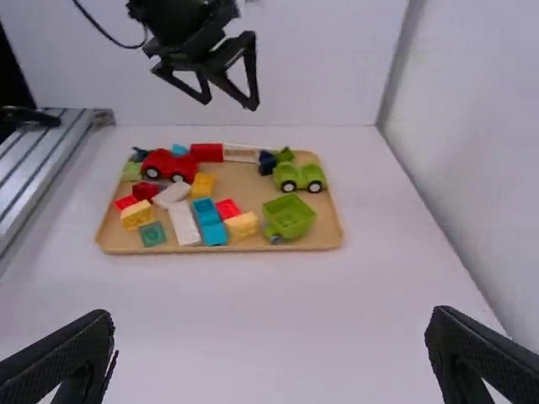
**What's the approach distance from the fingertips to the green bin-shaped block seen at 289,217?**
39.6 centimetres more.

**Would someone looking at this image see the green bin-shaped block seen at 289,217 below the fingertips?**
No.

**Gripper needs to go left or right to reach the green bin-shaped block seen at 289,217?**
My answer: right.

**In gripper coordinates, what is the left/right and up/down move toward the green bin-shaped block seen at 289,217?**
Go 2.7 centimetres to the right and 17.4 centimetres down.

